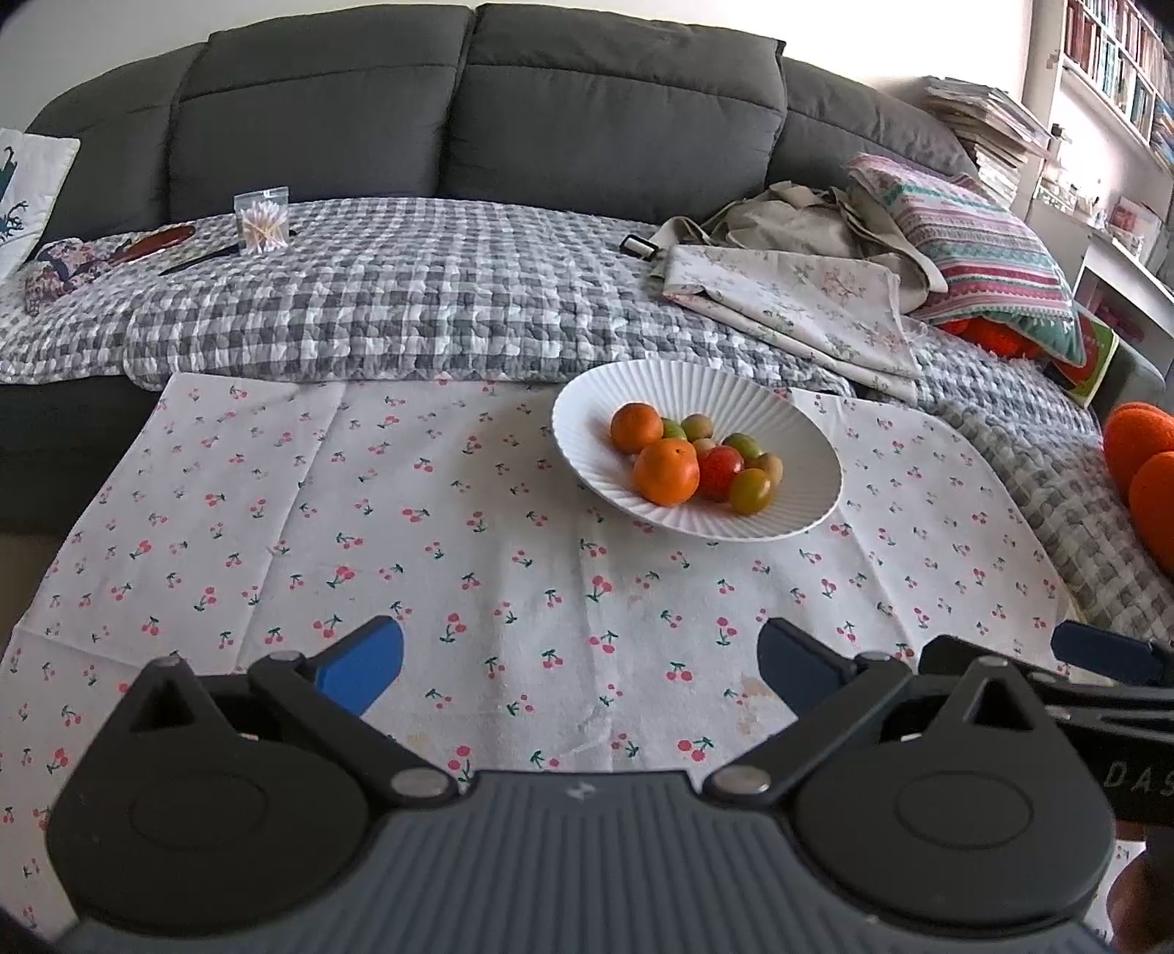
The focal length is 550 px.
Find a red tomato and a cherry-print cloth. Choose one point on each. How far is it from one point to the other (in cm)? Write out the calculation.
Red tomato: pixel (721, 470), depth ≈ 36.7 cm
Cherry-print cloth: pixel (367, 529), depth ≈ 33.3 cm
Gap across the image ≈ 23.7 cm
Depth gap = 36.7 − 33.3 = 3.4 cm
Straight-line distance = √(gap across the image² + depth gap²) = √(23.7² + 3.4²) = 23.9 cm
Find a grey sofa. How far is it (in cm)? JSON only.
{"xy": [470, 96], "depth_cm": 76.9}
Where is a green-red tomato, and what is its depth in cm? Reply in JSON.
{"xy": [750, 490], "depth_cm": 34.5}
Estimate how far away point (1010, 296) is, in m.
0.549
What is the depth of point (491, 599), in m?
0.304
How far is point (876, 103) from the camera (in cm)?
80.2
